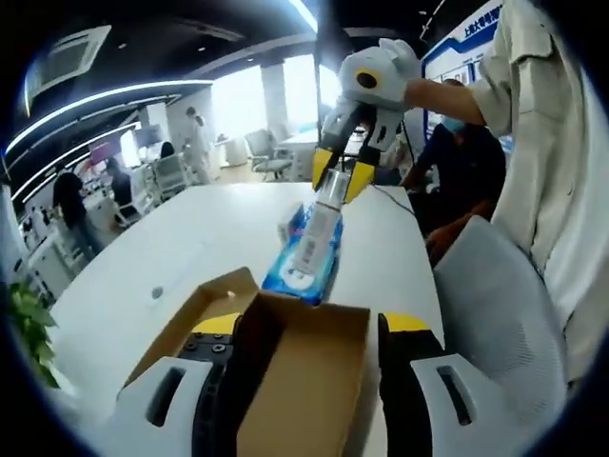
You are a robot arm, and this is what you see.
> In three-dimensional space, how far apart are pixel (218, 68) and pixel (162, 175), in feet? No need to be exact. Reply in plain English.
Close to 11 ft.
> In three-dimensional space, how far apart are pixel (416, 255) and pixel (230, 146), in feet? No need to be exact. Reply in plain English.
Close to 16 ft.
> In three-dimensional space, how far apart are pixel (251, 267) and pixel (173, 83), in feet? No need to be exact. Reply in plain English.
Close to 17 ft.
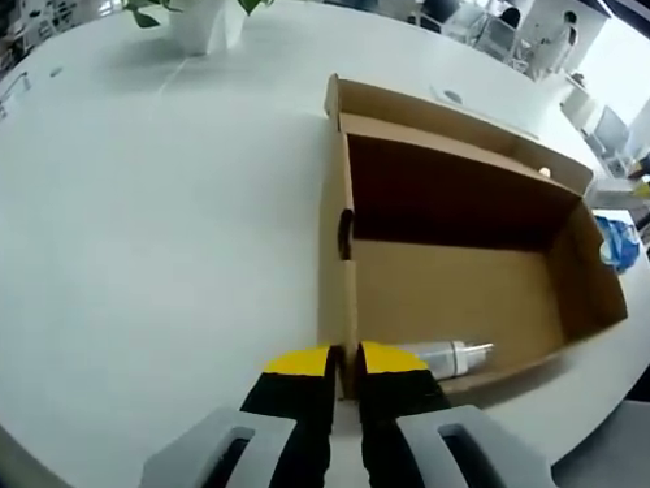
> In three-dimensional space, how far apart are pixel (336, 432) and pixel (449, 78), in feet? No need to be exact. Reply in plain English.
Close to 2 ft.
> In three-dimensional space, how far apart are pixel (185, 93) and pixel (139, 379), in feet? No need to be exact. Reply in plain English.
Close to 1 ft.
